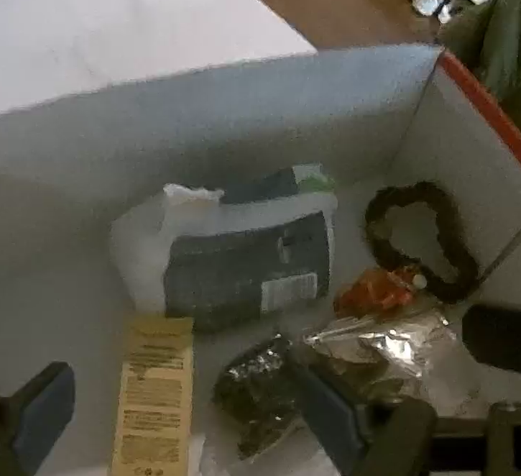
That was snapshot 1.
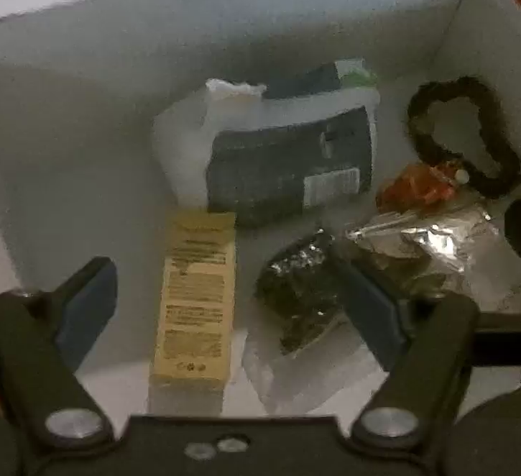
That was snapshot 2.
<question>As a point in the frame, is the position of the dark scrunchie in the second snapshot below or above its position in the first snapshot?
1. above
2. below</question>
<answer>1</answer>
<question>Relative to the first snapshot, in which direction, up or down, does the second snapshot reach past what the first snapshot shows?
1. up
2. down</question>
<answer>2</answer>
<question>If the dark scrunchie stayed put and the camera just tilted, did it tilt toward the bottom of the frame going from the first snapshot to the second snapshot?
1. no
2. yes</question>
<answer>2</answer>
